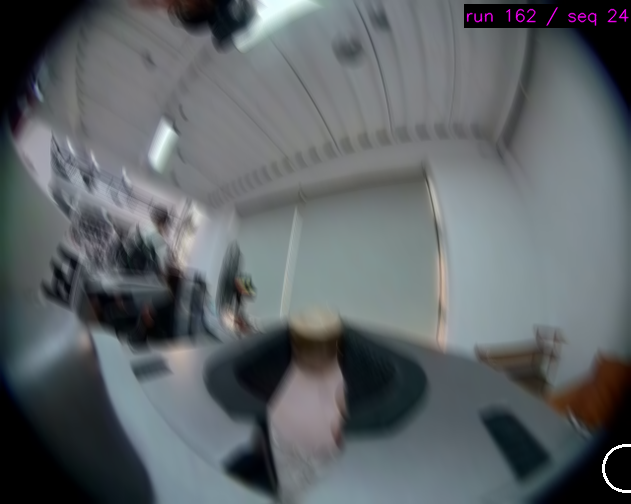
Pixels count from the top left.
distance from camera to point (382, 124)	133 cm.
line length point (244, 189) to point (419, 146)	293 cm.
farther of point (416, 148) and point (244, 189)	Point (244, 189).
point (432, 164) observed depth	127 cm.
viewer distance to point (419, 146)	130 cm.
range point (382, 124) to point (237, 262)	214 cm.
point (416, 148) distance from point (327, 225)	142 cm.
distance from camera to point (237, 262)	124 cm.
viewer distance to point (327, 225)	188 cm.
